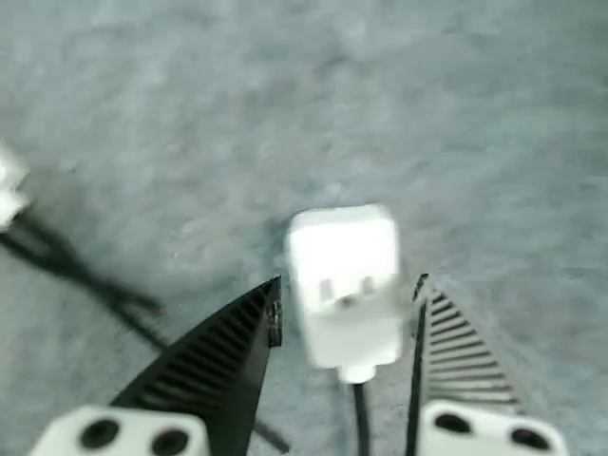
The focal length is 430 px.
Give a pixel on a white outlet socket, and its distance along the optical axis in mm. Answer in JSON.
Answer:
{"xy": [344, 285], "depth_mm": 112}

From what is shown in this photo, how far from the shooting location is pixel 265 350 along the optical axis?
0.115 m

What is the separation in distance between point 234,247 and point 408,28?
0.084 metres

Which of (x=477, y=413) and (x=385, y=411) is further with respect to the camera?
(x=385, y=411)

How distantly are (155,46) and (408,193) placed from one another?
8.6 centimetres

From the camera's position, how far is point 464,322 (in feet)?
0.335

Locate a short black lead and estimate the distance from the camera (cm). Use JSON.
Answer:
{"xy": [359, 418], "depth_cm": 16.1}

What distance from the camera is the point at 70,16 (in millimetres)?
124

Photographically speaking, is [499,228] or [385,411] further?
[385,411]

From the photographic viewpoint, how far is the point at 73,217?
14.6cm

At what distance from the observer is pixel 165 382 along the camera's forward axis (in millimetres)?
86

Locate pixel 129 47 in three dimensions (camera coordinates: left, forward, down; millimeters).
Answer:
(50, 126, -53)

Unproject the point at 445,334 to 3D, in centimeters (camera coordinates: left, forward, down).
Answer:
(-3.2, 9.8, 2.4)

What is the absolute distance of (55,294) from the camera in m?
0.157

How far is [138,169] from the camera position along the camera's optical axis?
0.452 ft

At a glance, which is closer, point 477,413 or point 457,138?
point 477,413

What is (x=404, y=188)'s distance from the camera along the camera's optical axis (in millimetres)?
132

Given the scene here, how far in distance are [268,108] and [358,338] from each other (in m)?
0.072

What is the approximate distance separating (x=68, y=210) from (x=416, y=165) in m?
0.115
